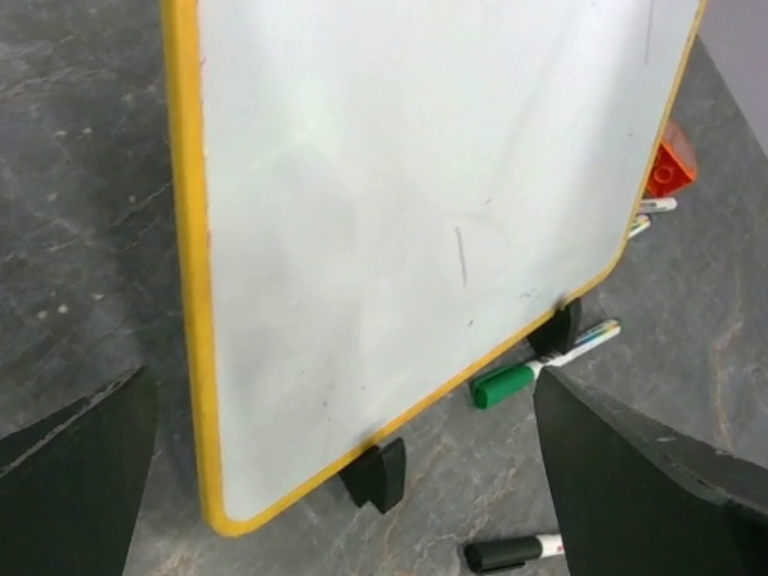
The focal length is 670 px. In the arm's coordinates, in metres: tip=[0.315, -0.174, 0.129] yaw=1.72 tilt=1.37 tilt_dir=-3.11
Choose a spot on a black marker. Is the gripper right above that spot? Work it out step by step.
Black marker: pixel (495, 556)
Going straight down, the gripper lands at: (237, 447)
Offset right in the picture ≈ 0.145 m
Offset up in the picture ≈ -0.020 m
Picture right, in the arm's axes = (cos(yaw), sin(yaw)) = (cos(1.72), sin(1.72)) = (-0.149, 0.989)
Picture up, in the arm's axes = (-sin(yaw), cos(yaw)) = (-0.989, -0.149)
Move = offset right × picture right + offset up × picture up = 0.145 × (-0.149, 0.989) + (-0.020) × (-0.989, -0.149) = (-0.002, 0.146) m
Goal = tip + move = (0.315, -0.174) + (-0.002, 0.146) = (0.313, -0.028) m
Distance to move = √((-0.002)² + 0.146²) = 0.146 m
Lined up (within 0.02 m)? 0.146 ≥ 0.02, so no
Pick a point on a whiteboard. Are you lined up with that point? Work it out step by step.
Whiteboard: pixel (423, 77)
Going straight down, the gripper lands at: (237, 447)
Offset right in the picture ≈ 0.017 m
Offset up in the picture ≈ 0.091 m
Picture right, in the arm's axes = (cos(yaw), sin(yaw)) = (cos(1.72), sin(1.72)) = (-0.149, 0.989)
Picture up, in the arm's axes = (-sin(yaw), cos(yaw)) = (-0.989, -0.149)
Move = offset right × picture right + offset up × picture up = 0.017 × (-0.149, 0.989) + 0.091 × (-0.989, -0.149) = (-0.093, 0.003) m
Goal = tip + move = (0.315, -0.174) + (-0.093, 0.003) = (0.222, -0.171) m
Distance to move = √((-0.093)² + 0.003²) = 0.093 m
Lined up (within 0.02 m)? 0.093 ≥ 0.02, so no
